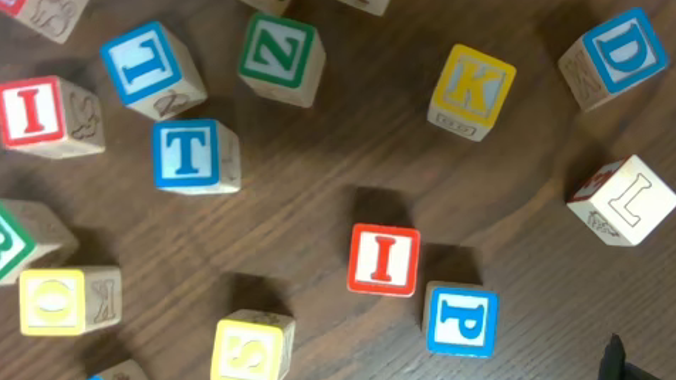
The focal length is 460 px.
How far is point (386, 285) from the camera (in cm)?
20.8
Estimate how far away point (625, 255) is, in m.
0.237
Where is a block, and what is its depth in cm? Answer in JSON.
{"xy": [624, 202], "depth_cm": 20.6}
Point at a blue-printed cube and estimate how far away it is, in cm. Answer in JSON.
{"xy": [463, 305], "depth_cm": 20.8}
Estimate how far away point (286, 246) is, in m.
0.238
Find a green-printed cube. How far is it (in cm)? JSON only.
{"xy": [14, 237], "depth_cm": 20.9}
